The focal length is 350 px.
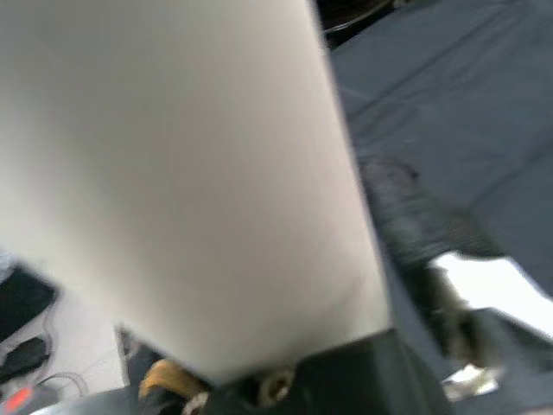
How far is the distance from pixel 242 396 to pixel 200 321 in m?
0.02

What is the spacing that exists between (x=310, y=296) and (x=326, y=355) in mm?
15

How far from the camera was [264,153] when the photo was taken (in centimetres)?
6.0

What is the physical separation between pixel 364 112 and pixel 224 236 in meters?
0.45

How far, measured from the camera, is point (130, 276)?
0.211ft

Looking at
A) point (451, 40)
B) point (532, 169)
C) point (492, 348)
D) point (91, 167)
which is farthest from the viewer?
point (451, 40)

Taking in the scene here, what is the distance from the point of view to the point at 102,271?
6.4cm

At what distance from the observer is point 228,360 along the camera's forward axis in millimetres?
82

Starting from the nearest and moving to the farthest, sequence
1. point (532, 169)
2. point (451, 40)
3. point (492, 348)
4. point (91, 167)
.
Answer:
point (91, 167)
point (492, 348)
point (532, 169)
point (451, 40)

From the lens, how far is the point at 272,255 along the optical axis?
0.07m

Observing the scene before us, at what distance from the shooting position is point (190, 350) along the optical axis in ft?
0.26

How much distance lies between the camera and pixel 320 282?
0.252 ft

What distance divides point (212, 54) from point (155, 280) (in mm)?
41

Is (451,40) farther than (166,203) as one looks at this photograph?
Yes

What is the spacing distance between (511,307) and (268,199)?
0.05 metres

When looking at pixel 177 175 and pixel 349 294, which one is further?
pixel 349 294

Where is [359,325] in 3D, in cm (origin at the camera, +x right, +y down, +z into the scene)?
(2.1, 3.1, 8.9)

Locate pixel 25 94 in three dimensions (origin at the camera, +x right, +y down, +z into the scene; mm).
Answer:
(-32, -14, 45)

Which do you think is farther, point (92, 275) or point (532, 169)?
point (532, 169)

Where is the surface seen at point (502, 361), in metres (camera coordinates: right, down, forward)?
(0.047, 0.033, 0.073)

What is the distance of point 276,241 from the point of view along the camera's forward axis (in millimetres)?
68

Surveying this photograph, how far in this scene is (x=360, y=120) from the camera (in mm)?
462
